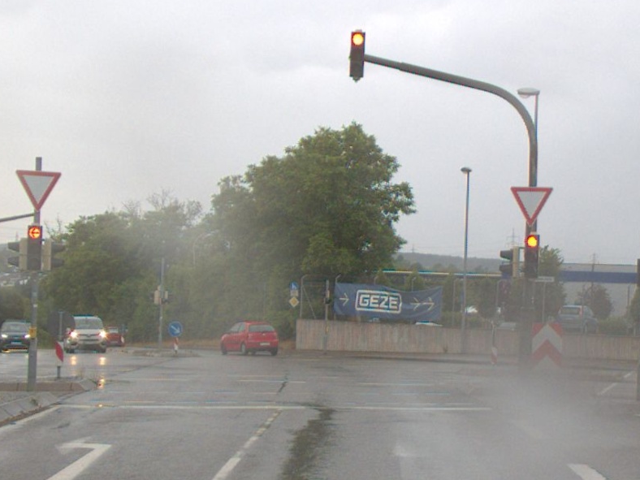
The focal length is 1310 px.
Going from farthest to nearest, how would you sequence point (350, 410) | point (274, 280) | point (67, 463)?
point (274, 280)
point (350, 410)
point (67, 463)

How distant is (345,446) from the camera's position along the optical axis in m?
15.3

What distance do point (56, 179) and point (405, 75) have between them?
692cm

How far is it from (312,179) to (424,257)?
45.8 meters

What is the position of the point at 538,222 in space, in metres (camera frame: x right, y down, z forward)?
(4.23, -0.34, 25.36)

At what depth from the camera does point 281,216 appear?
253 ft

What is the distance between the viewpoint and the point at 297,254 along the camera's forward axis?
71.5 m

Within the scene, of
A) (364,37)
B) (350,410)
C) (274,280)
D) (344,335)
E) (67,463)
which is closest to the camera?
(67,463)

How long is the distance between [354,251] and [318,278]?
295cm

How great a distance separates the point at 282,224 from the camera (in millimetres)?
71415

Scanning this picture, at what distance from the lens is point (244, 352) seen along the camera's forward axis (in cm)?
5979

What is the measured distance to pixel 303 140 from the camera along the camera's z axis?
68.8m

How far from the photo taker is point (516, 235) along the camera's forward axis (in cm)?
2534

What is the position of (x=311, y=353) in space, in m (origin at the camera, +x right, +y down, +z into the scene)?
(-0.42, 5.49, 66.40)

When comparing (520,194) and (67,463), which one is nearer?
(67,463)

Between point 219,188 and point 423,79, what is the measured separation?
5415 centimetres

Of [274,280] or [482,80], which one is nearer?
[482,80]

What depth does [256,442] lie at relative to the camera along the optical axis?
15684 millimetres

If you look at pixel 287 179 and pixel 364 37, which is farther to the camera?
pixel 287 179

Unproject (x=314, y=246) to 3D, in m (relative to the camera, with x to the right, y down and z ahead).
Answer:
(-0.25, 0.33, 67.26)

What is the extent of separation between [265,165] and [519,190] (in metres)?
55.1

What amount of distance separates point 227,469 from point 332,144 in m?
56.1

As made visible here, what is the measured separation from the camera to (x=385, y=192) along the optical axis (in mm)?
70032
